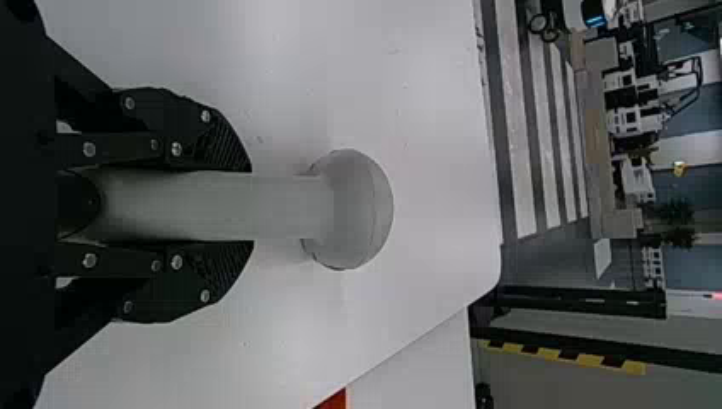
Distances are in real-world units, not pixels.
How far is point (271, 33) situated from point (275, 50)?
1.1cm

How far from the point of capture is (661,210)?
11.854 m

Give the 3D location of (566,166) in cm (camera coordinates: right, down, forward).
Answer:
(247.8, -45.7, 457.5)

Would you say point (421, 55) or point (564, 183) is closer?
point (421, 55)

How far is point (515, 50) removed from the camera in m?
3.281

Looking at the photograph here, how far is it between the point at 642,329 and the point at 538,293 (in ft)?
1.856

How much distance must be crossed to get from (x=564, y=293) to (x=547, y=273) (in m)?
1.278

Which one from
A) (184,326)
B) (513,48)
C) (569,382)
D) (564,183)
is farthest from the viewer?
(564,183)

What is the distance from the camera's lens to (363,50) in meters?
0.311

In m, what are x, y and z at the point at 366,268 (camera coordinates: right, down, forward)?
(0.000, 0.052, 0.295)

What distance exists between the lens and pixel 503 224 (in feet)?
8.788

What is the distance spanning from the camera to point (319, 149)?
0.862ft

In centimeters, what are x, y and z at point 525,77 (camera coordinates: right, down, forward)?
(149.5, -118.3, 347.2)

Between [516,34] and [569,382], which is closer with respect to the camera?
[569,382]

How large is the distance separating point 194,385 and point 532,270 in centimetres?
335.6

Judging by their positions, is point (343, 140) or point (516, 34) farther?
point (516, 34)

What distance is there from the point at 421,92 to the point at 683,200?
14933 millimetres

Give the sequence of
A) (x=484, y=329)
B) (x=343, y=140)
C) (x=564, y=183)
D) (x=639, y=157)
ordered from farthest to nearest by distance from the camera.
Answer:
1. (x=639, y=157)
2. (x=564, y=183)
3. (x=484, y=329)
4. (x=343, y=140)

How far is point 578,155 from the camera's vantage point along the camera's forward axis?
525.1 cm

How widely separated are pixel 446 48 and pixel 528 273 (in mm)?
3009

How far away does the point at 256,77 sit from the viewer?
227mm

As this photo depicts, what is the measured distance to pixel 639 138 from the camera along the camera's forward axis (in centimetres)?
836.8

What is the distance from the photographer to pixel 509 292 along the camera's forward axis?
2.488 metres
